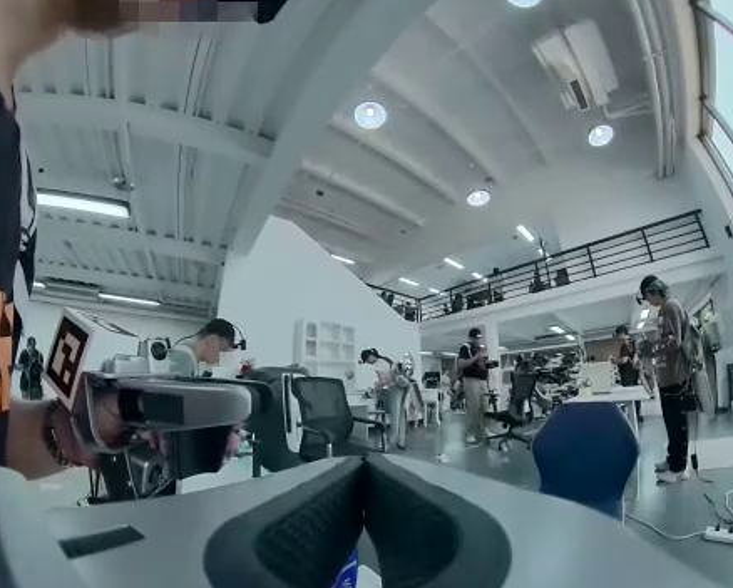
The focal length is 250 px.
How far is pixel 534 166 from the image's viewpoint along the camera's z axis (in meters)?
5.705

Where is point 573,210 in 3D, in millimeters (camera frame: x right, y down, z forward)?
(4879, -2136, 4991)

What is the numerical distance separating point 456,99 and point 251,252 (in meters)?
4.911

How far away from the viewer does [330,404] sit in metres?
1.929

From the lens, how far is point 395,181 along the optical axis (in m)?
7.003

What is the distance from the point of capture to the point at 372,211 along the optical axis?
7991 mm

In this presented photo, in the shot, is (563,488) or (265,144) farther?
(265,144)

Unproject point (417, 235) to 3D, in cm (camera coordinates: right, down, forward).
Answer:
(178.9, -208.9, 884.4)

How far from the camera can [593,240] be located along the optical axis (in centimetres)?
454.3

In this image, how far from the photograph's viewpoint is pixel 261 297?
3.295m

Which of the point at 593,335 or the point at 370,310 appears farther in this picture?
the point at 593,335

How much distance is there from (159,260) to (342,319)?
10.477 feet

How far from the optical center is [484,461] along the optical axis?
2.343m

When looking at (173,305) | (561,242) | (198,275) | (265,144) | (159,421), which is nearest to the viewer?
(159,421)

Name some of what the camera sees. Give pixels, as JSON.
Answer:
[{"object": "blue bottle", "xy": [343, 577]}]

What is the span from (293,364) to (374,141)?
5283mm

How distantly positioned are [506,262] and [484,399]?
23.056 feet

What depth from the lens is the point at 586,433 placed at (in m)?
0.755
